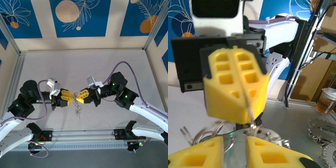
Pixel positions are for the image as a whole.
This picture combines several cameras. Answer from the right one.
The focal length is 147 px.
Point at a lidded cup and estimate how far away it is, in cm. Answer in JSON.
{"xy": [329, 101], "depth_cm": 75.3}
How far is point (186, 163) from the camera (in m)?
0.07
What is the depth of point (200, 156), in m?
0.07
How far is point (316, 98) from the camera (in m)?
1.08
